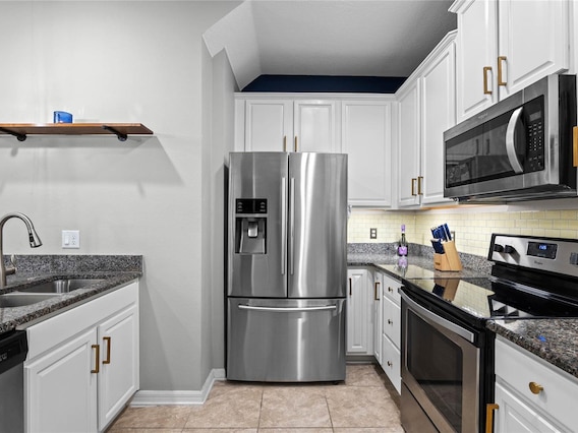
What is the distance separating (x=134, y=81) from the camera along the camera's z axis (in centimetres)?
257

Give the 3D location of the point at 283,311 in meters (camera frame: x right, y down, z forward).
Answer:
(-0.04, 0.70, 2.88)

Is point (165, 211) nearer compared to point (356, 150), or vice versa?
point (165, 211)

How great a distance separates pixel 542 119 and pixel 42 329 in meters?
2.08

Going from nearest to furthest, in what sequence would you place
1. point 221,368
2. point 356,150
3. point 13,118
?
point 13,118, point 221,368, point 356,150

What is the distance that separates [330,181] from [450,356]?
1.60 m

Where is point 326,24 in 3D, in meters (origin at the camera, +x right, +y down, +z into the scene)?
(0.28, -1.43, 2.91)

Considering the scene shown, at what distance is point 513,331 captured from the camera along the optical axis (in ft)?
3.92

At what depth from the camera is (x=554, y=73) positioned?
1.46 m

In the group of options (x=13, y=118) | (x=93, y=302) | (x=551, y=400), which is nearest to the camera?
(x=551, y=400)

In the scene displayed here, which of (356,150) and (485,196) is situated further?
(356,150)

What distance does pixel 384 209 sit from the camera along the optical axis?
144 inches

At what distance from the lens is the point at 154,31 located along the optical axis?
8.47 feet

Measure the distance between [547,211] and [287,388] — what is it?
2052mm

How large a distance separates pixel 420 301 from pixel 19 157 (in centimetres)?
260

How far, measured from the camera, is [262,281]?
2.89m

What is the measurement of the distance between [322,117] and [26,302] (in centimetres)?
262

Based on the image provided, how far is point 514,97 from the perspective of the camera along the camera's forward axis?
64.7 inches

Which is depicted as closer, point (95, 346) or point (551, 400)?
point (551, 400)

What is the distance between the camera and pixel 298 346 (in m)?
2.90

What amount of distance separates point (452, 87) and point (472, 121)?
480 millimetres

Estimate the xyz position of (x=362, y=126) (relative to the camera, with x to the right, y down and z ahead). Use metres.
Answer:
(0.67, -0.82, 3.54)

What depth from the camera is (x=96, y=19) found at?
256cm
